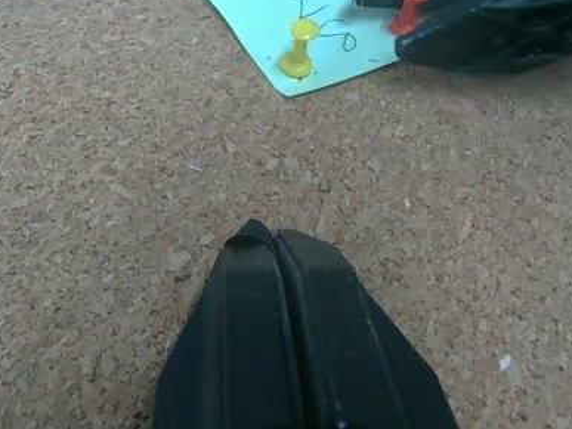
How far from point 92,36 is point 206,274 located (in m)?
0.073

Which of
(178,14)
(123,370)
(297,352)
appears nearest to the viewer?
(297,352)

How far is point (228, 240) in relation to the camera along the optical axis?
98 millimetres

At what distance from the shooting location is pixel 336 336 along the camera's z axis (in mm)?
71

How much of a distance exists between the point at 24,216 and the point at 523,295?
0.305 ft

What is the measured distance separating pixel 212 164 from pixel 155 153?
0.012 meters

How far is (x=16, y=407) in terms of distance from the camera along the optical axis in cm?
8.3

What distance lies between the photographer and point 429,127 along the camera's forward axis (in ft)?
0.445

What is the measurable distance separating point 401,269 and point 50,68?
89mm

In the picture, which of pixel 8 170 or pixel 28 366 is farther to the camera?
pixel 8 170

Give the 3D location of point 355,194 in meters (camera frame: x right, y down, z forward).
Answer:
(0.014, -0.004, 0.120)

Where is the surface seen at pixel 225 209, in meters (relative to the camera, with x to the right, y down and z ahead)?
(-0.012, -0.001, 0.112)

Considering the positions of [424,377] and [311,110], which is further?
[311,110]

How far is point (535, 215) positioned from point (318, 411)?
81 millimetres

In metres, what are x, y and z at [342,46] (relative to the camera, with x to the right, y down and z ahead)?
(0.014, -0.043, 0.149)

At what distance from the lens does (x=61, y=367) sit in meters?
0.088

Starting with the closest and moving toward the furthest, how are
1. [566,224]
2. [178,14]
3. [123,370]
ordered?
1. [123,370]
2. [566,224]
3. [178,14]

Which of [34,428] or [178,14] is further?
[178,14]

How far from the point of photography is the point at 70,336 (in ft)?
0.298

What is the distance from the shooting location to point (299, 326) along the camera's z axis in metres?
0.072

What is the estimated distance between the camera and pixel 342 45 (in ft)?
0.492

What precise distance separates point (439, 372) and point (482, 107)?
0.233ft

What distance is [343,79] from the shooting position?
142 millimetres
